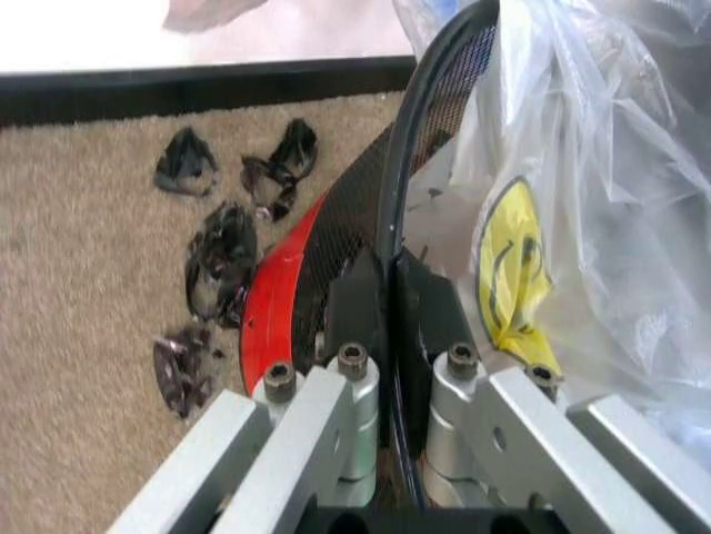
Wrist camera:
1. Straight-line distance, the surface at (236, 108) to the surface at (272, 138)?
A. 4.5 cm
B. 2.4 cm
A
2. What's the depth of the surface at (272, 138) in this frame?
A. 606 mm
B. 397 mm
B
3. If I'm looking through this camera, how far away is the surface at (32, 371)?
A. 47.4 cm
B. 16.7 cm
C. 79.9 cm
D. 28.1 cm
D
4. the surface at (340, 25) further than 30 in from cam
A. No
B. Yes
A
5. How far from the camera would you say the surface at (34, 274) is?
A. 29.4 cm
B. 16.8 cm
A
